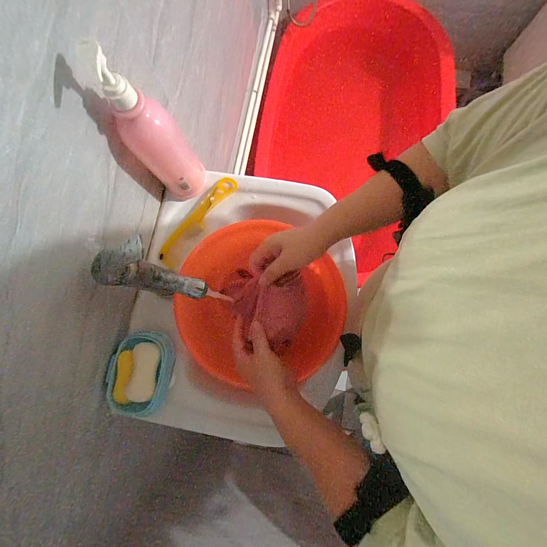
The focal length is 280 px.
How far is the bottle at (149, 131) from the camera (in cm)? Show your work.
Endpoints: (95, 67), (205, 183)
Real span ≈ 24.6 cm
Apparent span = √((205 − 95)² + (183 − 67)²) = 160 px
Distance = focal length × real span / apparent span = 280 × 24.6 / 160 = 43.0 cm
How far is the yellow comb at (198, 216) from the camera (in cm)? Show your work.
Endpoints: (232, 178), (162, 262)
Real span ≈ 21.4 cm
Apparent span = √((232 − 162)² + (262 − 178)²) = 109 px
Distance = focal length × real span / apparent span = 280 × 21.4 / 109 = 55.0 cm
